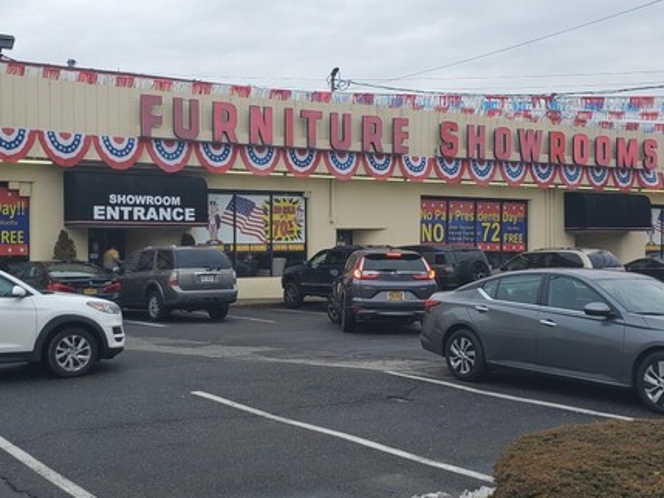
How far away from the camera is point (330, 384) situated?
12097 millimetres

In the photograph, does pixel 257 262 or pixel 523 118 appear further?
pixel 523 118

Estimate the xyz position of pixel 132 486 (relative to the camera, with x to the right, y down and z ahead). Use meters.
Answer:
(-1.51, 1.79, 7.34)

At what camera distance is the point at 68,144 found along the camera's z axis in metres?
24.9

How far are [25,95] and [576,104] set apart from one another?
48.7 ft

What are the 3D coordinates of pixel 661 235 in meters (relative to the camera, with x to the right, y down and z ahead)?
(13.42, -0.54, 40.50)

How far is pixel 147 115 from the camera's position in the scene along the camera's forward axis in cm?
2614

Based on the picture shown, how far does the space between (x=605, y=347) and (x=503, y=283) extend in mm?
1799

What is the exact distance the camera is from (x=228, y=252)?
28.7m

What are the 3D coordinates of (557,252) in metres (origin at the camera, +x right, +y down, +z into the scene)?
(5.26, 0.09, 23.09)

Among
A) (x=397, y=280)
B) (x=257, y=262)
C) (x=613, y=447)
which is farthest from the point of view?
(x=257, y=262)

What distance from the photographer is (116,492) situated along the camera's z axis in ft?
23.5

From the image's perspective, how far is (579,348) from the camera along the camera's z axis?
10.9 m

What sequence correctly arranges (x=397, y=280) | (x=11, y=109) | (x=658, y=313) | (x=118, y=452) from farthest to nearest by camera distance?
(x=11, y=109), (x=397, y=280), (x=658, y=313), (x=118, y=452)

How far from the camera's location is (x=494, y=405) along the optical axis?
35.1 ft

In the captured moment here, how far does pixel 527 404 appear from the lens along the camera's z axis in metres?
10.7

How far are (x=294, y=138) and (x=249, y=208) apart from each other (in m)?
2.49

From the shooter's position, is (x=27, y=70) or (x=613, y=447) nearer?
(x=613, y=447)

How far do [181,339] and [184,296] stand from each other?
3.45m

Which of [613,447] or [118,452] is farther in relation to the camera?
[118,452]

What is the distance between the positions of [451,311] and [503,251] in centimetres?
2326

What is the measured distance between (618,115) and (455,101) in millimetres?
4893

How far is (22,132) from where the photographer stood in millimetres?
24109
